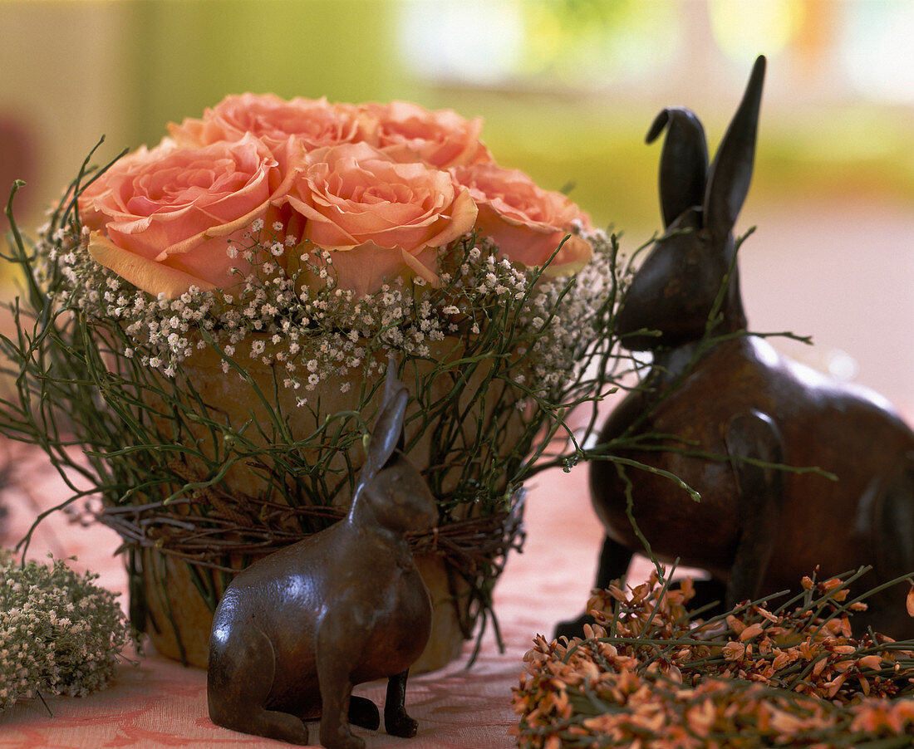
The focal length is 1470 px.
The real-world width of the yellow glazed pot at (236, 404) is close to 13.9 cm.
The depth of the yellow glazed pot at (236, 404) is 47.4 cm.
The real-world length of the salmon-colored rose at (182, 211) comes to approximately 6.9 cm.
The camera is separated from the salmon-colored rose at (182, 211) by 44.3 cm.
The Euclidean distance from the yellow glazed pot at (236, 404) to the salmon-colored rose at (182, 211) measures 6.7 cm.
